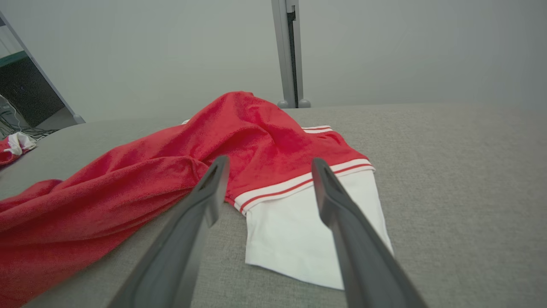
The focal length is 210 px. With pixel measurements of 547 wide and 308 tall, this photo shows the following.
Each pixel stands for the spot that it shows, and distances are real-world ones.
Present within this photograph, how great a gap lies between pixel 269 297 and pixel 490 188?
232 mm

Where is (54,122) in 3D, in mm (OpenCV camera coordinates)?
(-1815, -243, 1661)

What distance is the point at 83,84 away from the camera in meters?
0.809

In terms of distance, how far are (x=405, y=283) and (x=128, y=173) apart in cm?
20.6

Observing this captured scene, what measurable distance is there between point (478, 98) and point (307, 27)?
0.504m

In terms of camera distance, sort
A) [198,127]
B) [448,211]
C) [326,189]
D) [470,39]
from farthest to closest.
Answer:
[470,39] → [198,127] → [448,211] → [326,189]

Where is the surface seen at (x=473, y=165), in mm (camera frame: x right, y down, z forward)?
(220, 15, 219)

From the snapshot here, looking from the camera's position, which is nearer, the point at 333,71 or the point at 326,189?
the point at 326,189

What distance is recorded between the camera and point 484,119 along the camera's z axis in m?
0.283

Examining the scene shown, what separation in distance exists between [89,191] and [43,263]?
66mm

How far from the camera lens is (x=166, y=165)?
0.676 ft

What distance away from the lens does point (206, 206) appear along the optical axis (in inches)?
2.96

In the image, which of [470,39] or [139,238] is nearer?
[139,238]

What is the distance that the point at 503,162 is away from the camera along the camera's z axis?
0.216 meters

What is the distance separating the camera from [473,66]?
1.645 ft

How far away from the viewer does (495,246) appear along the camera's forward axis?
15.4 cm

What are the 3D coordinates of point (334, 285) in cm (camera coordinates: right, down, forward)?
(4.6, 9.9, 15.1)

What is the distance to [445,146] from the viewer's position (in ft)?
0.815

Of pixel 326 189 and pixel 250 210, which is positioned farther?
pixel 250 210

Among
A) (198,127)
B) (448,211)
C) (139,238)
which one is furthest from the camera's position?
(198,127)

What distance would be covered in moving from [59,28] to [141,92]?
330mm

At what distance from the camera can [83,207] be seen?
16.3cm

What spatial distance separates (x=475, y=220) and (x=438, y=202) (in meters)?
0.030
